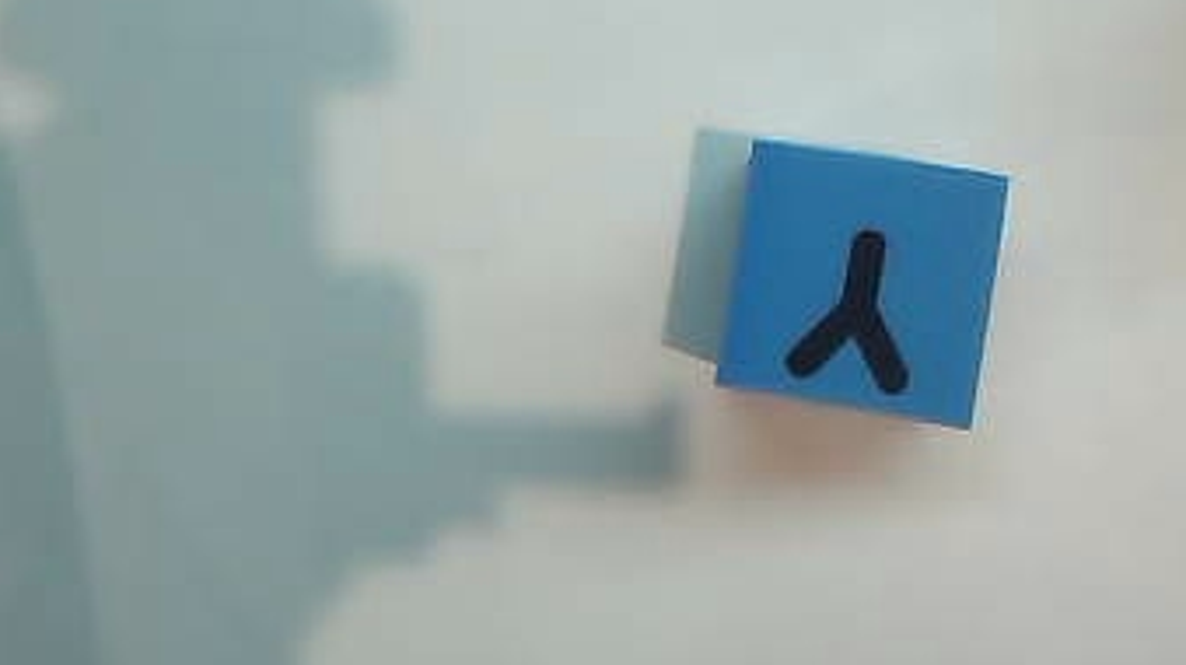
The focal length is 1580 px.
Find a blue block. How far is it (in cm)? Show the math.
Pixel: (869, 253)
Edge pixels: (738, 262), (987, 301)
Span in pixels = sqrt((987 - 738)**2 + (301 - 262)**2) = 252 px
Physical span ~ 4.8 cm
Distance from the camera = focal length * physical span / span in pixels = 1580 * 4.8 / 252 = 30.1 cm
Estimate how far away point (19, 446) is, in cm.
38.8
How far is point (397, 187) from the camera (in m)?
0.38
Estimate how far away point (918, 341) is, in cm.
31.0
